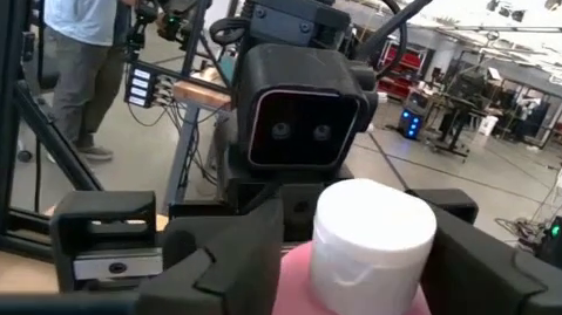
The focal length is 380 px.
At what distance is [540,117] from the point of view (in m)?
5.06

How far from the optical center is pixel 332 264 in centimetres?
8.5

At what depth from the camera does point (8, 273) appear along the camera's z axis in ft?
1.69

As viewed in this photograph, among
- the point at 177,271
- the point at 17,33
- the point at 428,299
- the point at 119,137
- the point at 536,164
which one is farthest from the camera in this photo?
the point at 536,164

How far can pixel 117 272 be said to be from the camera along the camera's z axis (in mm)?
161

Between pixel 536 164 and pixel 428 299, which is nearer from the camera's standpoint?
pixel 428 299

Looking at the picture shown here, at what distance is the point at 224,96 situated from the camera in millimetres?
1780

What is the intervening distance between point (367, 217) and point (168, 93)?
1.87 metres

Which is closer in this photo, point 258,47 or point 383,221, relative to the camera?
point 383,221

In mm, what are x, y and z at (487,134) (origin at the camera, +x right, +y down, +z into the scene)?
(3062, -347, 5371)

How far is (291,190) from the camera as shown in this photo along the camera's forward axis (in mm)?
171

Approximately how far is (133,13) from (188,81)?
380 mm

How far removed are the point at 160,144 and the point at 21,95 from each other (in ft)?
8.57

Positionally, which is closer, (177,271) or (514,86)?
(177,271)

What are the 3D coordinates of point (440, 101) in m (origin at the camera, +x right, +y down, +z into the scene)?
(2.390, -0.842, 5.485)

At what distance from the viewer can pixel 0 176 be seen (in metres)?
0.52

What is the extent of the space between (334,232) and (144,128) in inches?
132.40

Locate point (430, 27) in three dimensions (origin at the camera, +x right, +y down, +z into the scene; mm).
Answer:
(2173, -1896, 5329)

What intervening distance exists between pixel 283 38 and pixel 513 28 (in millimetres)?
5904

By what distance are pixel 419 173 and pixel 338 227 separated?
4586 mm

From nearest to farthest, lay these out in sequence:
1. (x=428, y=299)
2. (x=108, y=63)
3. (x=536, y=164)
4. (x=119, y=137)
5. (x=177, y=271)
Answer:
(x=177, y=271) < (x=428, y=299) < (x=108, y=63) < (x=119, y=137) < (x=536, y=164)

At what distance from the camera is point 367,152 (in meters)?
4.68

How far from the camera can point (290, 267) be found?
0.10 metres
